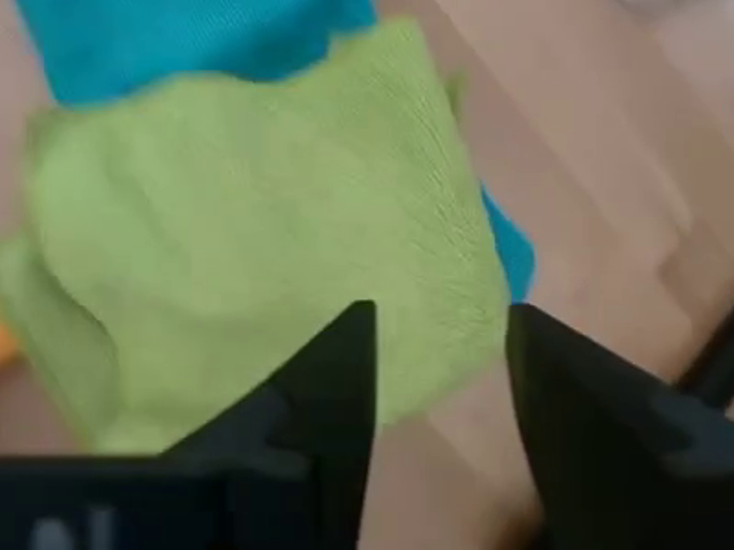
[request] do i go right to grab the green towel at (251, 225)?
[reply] nope
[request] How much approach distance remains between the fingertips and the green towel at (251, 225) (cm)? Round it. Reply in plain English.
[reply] 10 cm ahead.
